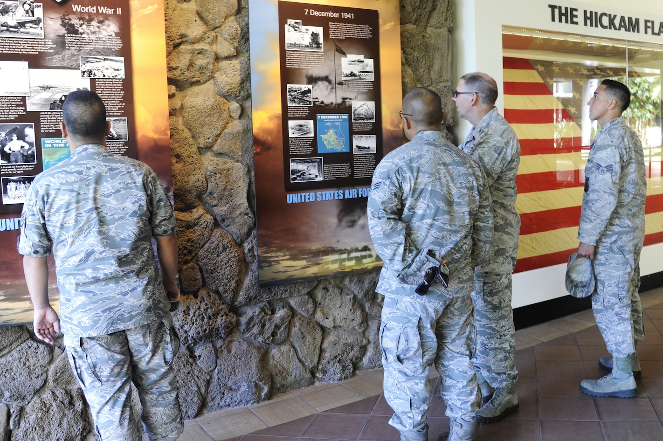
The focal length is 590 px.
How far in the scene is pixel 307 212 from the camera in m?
3.65

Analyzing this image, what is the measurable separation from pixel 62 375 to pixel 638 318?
10.8 feet

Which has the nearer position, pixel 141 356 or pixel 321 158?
pixel 141 356

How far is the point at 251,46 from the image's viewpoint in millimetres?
3411

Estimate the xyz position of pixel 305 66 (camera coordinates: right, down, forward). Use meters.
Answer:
(-0.16, -0.94, 3.57)

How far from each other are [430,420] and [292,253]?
1244mm

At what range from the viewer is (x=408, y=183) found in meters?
2.46

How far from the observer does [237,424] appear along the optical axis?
3.35 metres

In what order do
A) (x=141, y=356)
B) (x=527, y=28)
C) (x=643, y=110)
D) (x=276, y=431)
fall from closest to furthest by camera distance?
1. (x=141, y=356)
2. (x=276, y=431)
3. (x=527, y=28)
4. (x=643, y=110)

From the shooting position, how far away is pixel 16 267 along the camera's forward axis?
3.02 meters

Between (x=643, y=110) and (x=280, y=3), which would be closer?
(x=280, y=3)

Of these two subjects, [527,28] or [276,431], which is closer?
[276,431]

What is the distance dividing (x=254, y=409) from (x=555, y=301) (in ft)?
8.84

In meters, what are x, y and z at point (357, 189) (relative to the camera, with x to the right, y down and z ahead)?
(0.17, -0.20, 3.80)

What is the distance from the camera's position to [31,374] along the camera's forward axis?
3.13 m

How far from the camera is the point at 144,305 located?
8.43 ft

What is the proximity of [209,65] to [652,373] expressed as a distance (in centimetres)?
332

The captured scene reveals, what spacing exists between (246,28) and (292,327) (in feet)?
5.98

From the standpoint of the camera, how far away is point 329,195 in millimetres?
3709

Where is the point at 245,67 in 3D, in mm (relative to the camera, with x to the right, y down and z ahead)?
(-502, -894, 3450)

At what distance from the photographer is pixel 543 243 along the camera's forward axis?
192 inches

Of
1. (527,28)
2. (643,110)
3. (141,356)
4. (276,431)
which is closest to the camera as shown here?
(141,356)

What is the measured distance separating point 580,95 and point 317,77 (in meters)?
2.84
